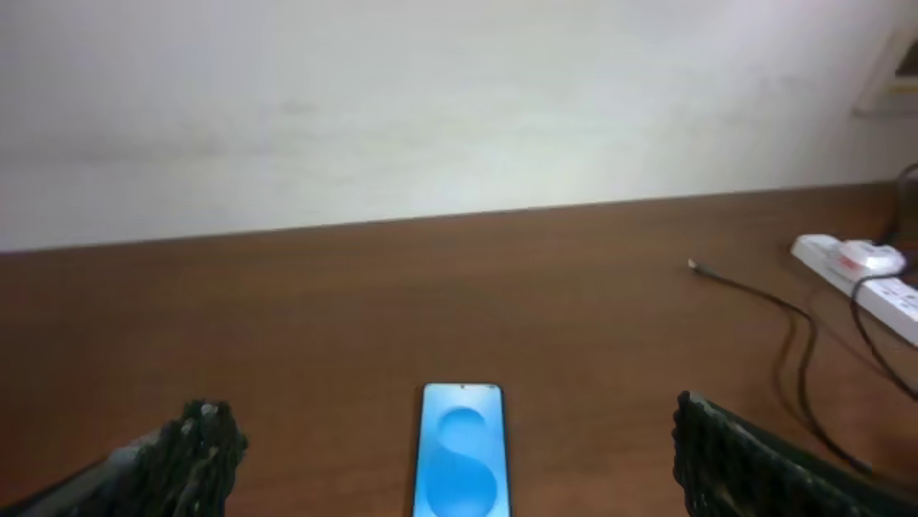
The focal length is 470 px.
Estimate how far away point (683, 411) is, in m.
0.094
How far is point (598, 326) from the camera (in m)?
0.521
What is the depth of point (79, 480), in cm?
6.5
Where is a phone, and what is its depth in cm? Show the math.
Pixel: (461, 476)
Edge pixels: (418, 450), (505, 450)
Span in pixels = 505 - 418 = 87 px
Real span ~ 7.2 cm
Depth = focal length * real span / span in pixels = 470 * 7.2 / 87 = 38.9 cm
